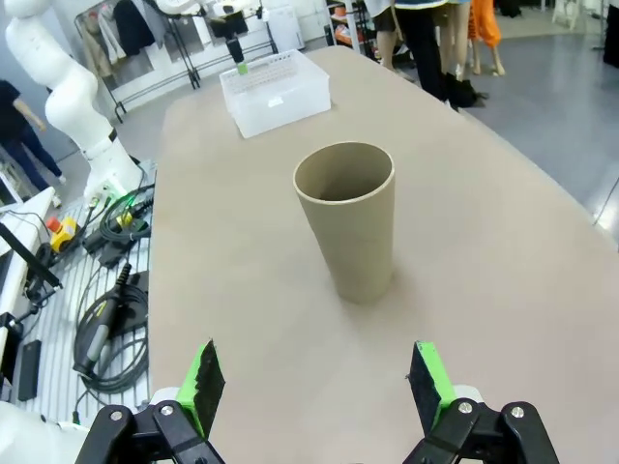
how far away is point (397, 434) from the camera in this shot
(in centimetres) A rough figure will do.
The depth is 28 cm.
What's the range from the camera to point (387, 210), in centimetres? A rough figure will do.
It's about 29 cm away.
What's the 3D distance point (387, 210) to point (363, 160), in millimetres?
~59 mm
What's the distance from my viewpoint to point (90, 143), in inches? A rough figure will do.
Somewhere near 30 in.
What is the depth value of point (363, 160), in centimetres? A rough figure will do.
That's 32 cm.
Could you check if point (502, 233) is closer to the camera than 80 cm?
yep
